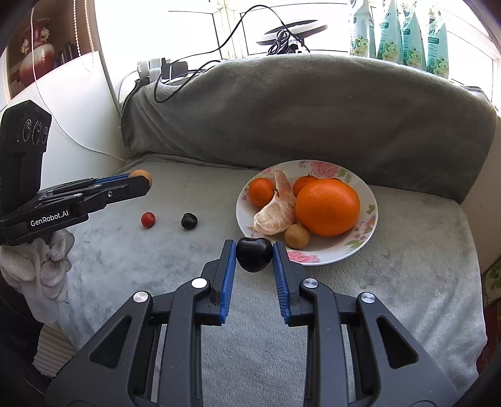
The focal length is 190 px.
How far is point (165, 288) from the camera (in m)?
0.200
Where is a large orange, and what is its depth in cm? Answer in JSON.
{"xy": [327, 205], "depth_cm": 18.4}
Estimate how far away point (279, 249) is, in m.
0.106
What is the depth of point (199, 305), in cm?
6.5
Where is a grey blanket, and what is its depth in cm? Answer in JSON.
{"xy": [404, 127], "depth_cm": 18.8}
